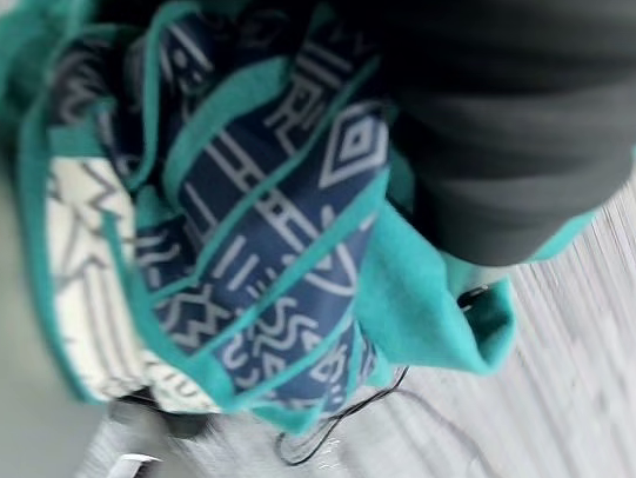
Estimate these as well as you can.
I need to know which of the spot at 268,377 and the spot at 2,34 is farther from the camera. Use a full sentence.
Seen from the camera, of the spot at 268,377 and the spot at 2,34 the further one is the spot at 2,34.

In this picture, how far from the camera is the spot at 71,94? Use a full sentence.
From the lens, the spot at 71,94 is about 10 cm away.

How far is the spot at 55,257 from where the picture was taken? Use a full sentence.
From the viewpoint of this photo, the spot at 55,257 is 10 cm away.

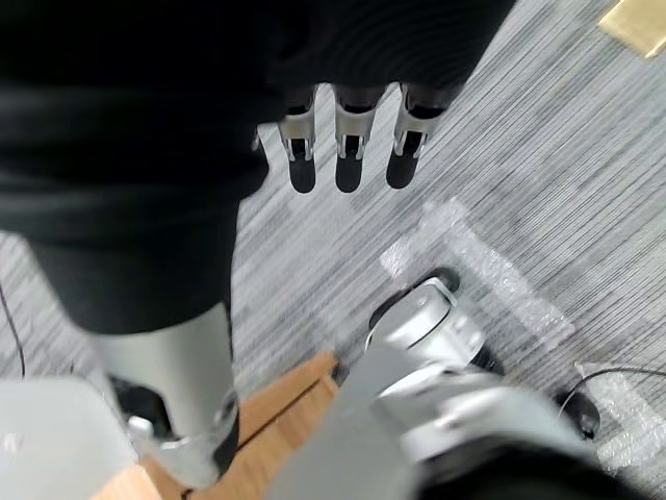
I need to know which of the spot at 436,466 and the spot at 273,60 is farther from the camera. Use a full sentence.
Seen from the camera, of the spot at 436,466 and the spot at 273,60 the further one is the spot at 436,466.

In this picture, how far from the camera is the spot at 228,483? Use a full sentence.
From the lens, the spot at 228,483 is about 29 cm away.

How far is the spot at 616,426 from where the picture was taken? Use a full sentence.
From the viewpoint of this photo, the spot at 616,426 is 52 cm away.

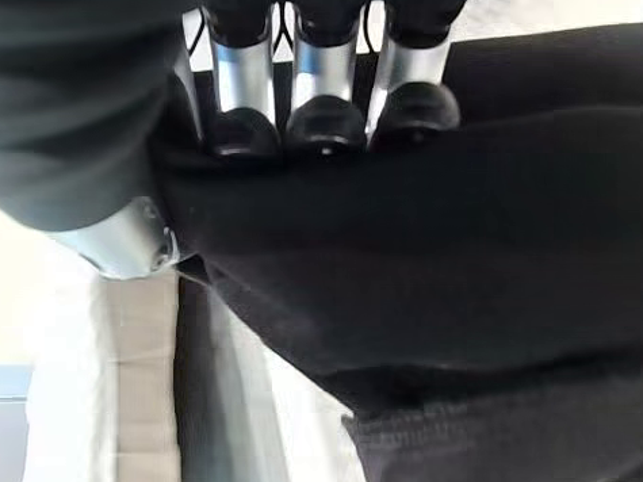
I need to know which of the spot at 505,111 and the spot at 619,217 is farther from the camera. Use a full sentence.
Seen from the camera, of the spot at 505,111 and the spot at 619,217 the further one is the spot at 505,111.

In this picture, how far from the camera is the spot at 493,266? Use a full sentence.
From the lens, the spot at 493,266 is about 10 cm away.

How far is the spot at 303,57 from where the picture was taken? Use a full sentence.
From the viewpoint of this photo, the spot at 303,57 is 10 cm away.

